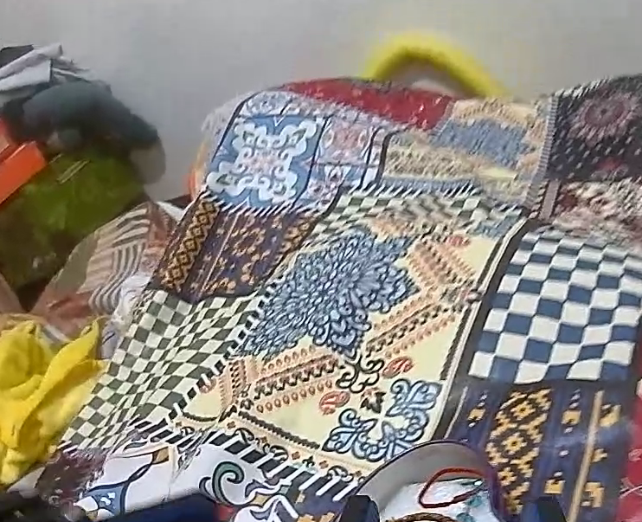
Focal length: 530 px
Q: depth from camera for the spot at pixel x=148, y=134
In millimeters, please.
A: The depth is 1744 millimeters.
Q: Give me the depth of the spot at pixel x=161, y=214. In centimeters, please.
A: The spot at pixel x=161, y=214 sits about 108.0 centimeters away.
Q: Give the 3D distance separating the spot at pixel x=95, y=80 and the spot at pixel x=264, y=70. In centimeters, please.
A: Looks like 64.7 centimeters.
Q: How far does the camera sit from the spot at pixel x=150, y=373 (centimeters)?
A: Around 50.1 centimeters.
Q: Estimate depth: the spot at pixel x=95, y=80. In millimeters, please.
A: About 1680 millimeters.
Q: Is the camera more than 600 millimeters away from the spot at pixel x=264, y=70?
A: yes
